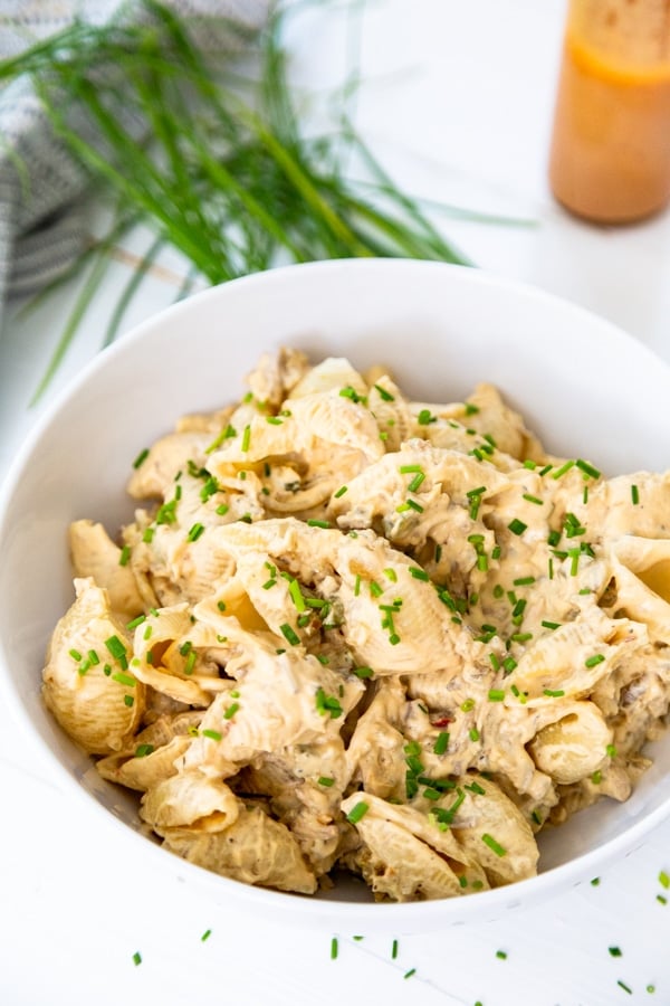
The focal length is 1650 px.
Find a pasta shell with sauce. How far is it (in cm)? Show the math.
Pixel: (87, 676)
Endpoints: (80, 580), (103, 752)
Size in the image = sqrt((103 - 80)^2 + (752 - 580)^2) = 174 px
True size ≈ 3.8 cm
Distance from the camera = focal length * true size / size in the image = 1650 * 3.8 / 174 = 36.0 cm
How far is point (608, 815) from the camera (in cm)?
36.1
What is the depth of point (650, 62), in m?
0.460
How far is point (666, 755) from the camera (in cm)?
36.6
